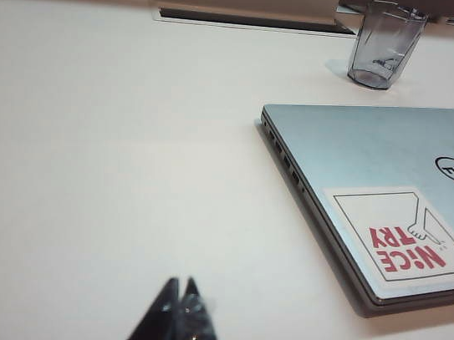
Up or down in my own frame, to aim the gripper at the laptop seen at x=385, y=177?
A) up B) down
B) down
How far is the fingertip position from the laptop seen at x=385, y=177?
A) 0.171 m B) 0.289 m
B) 0.289 m
